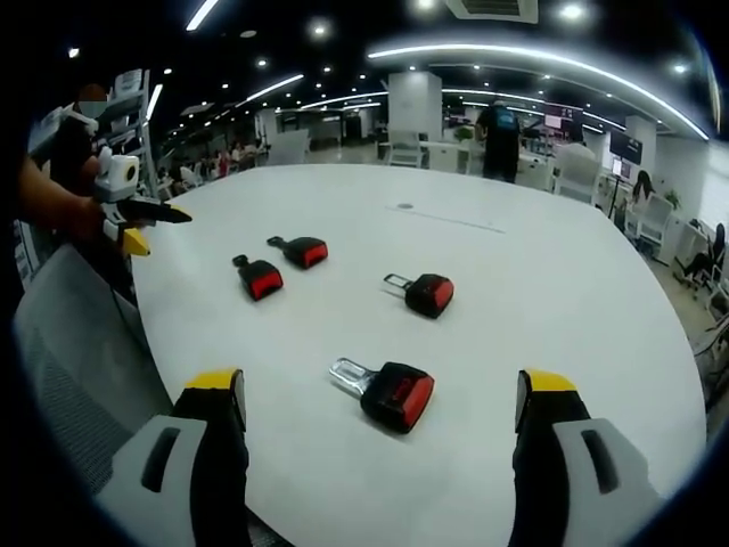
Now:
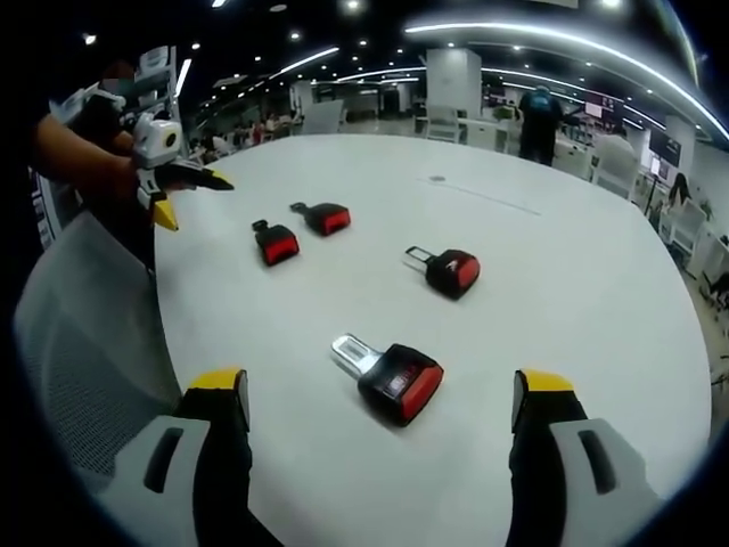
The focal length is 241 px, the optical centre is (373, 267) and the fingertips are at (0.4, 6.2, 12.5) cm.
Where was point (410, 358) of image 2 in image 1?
[404, 372]
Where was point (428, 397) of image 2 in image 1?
[424, 405]
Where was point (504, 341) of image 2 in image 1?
[483, 351]
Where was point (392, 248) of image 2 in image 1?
[371, 277]
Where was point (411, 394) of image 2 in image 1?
[410, 404]
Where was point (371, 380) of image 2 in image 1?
[372, 396]
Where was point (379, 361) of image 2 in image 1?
[376, 379]
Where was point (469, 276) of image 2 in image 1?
[445, 296]
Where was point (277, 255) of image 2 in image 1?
[262, 290]
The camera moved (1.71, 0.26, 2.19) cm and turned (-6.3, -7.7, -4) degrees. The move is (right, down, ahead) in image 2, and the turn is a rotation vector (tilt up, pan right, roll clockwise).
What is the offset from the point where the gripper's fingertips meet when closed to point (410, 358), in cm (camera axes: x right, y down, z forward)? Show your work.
In image 1: (404, 372)
Lens distortion: small
Corrected for the turn = (404, 372) rotated by (6.3, 7.7, 4) degrees = (429, 347)
Disparity in x = 429 − 410 = 19 px
Pixels from centre = 429 − 373 = 56 px
Depth = (focal length × move right − pixels from centre × move ahead) ÷ disparity = (241 × 1.71 − 56 × 2.19) ÷ 19 = (412.11 − 122.64) ÷ 19 = 289.47 ÷ 19 = 15.2 cm
Right of the camera ≈ 2.5 cm
Down from the camera ≈ 6.1 cm
Offset = (right, down, depth) − fingertips = (2.5, 6.1, 15.2) − (0.4, 6.2, 12.5) = (2.1, -0.1, 2.7) cm
Between the fingers? no
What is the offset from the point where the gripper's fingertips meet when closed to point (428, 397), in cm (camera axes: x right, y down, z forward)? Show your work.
In image 1: (424, 405)
Lens distortion: large, but it mostly cancels out here
Corrected for the turn = (424, 405) rotated by (6.3, 7.7, 4) degrees = (446, 380)
Disparity in x = 446 − 428 = 18 px
Pixels from centre = 446 − 373 = 73 px
Depth = (focal length × move right − pixels from centre × move ahead) ÷ disparity = (241 × 1.71 − 73 × 2.19) ÷ 18 = (412.11 − 159.87) ÷ 18 = 252.24 ÷ 18 = 14.0 cm
Right of the camera ≈ 3.7 cm
Down from the camera ≈ 8.6 cm
Offset = (right, down, depth) − fingertips = (3.7, 8.6, 14.0) − (0.4, 6.2, 12.5) = (3.3, 2.4, 1.5) cm
Between the fingers? no
